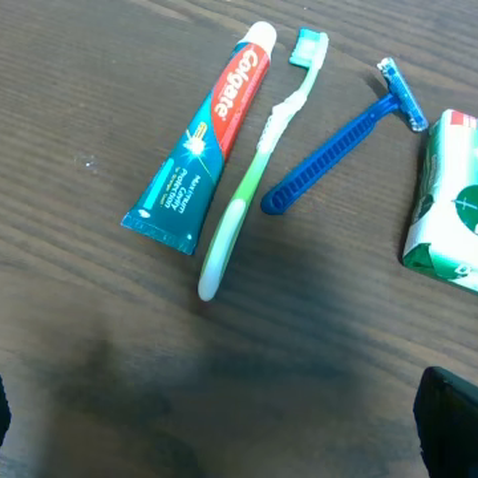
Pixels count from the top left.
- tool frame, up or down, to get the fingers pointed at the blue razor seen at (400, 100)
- Up.
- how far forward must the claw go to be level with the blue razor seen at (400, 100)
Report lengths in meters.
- Around 0.176 m.
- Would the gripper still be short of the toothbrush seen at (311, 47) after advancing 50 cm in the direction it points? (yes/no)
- No.
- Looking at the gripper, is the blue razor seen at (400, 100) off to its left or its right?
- Right.
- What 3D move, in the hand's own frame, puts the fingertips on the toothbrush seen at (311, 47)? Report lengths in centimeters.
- 6.6 cm right / 6.3 cm up / 21.1 cm forward.
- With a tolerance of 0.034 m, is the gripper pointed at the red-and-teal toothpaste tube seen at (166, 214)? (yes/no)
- Yes.
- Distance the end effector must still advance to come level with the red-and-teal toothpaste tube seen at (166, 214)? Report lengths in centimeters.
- Around 10.9 cm.
